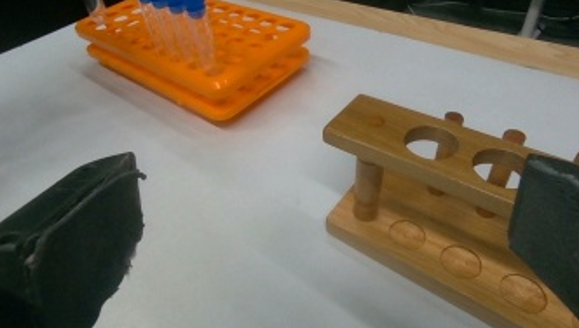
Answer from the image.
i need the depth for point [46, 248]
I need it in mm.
approx. 57 millimetres
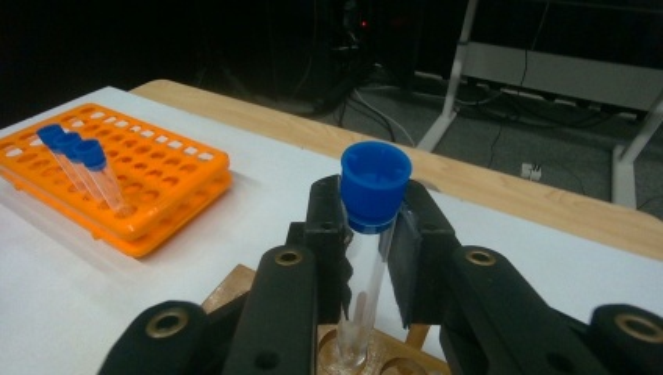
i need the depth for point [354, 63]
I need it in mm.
approx. 1896 millimetres
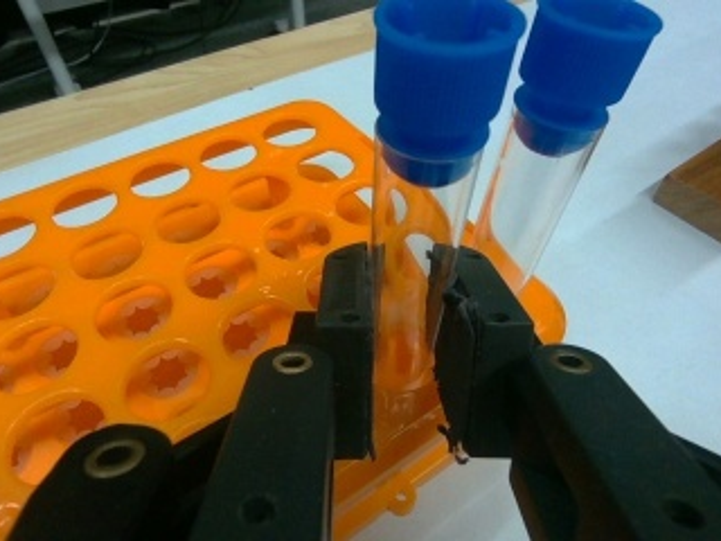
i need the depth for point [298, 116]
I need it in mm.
approx. 170 millimetres
